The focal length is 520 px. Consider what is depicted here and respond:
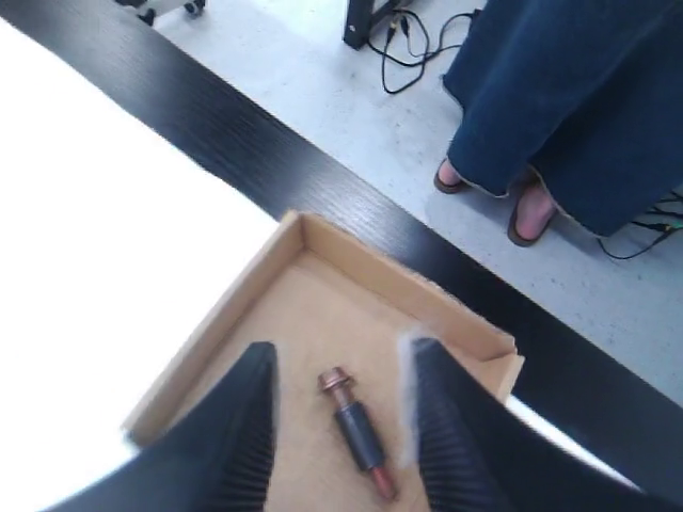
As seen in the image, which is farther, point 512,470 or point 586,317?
point 586,317

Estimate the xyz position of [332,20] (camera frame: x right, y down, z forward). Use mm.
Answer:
(-26, -572, 1421)

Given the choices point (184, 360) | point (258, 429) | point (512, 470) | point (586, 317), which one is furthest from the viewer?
point (586, 317)

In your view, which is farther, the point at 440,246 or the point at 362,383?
the point at 440,246

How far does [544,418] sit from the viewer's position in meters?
0.32

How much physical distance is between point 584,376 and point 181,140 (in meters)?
0.32

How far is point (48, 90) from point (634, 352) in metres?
1.14

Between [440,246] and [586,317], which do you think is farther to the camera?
[586,317]

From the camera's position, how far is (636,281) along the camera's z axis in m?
1.17

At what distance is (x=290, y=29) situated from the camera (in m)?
1.39

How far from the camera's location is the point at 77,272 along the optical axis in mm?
326

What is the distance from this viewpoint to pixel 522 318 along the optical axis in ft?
1.15

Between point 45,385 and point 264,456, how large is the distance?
9.95 inches

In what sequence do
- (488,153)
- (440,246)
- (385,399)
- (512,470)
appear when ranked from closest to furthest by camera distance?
(512,470) < (385,399) < (440,246) < (488,153)

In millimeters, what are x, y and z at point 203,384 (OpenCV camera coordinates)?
(-80, 88, 303)

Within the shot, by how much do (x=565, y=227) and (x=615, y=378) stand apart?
94.4 cm

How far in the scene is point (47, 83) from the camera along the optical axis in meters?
0.38

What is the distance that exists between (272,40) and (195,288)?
46.11 inches

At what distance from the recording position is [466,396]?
0.09 meters

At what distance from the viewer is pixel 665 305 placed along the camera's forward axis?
1.15 m

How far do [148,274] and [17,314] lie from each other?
0.08 m

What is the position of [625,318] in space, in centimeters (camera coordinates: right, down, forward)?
(60.7, 18.5, 112.8)

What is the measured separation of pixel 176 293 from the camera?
328mm
